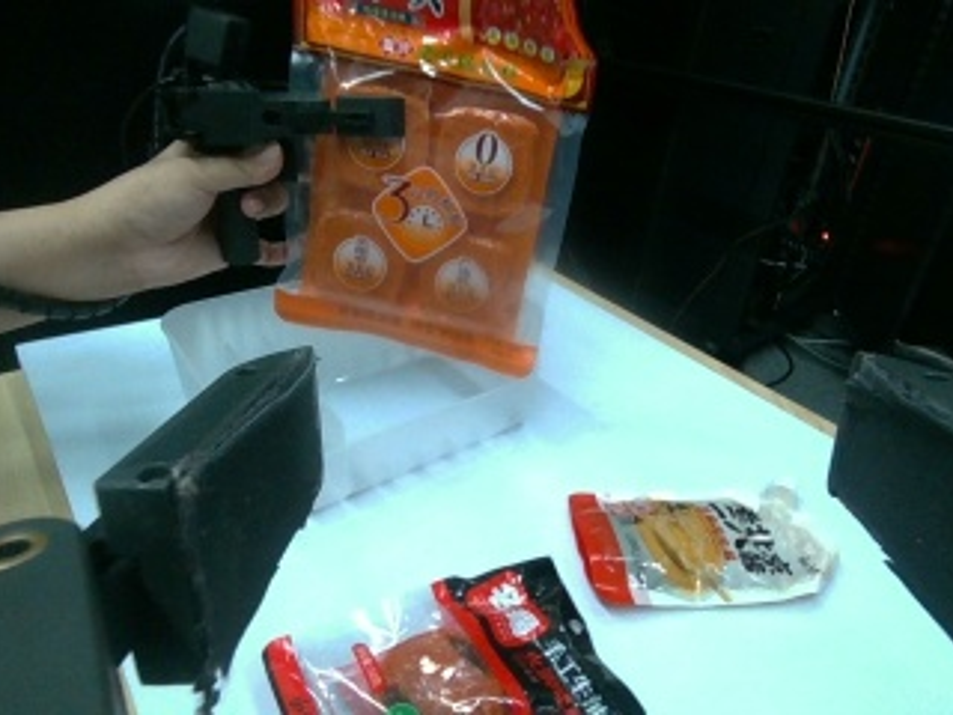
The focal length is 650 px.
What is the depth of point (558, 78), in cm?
39.4
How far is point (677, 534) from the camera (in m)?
0.39
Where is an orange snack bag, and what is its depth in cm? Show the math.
Location: (430, 236)
Edges: (311, 171), (569, 190)
Size in the image = sqrt((569 - 311)^2 + (190 - 171)^2) = 259 px
Actual size: about 16.4 cm
Depth = focal length * actual size / size in the image = 650 * 16.4 / 259 = 41.2 cm
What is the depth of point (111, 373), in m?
0.51
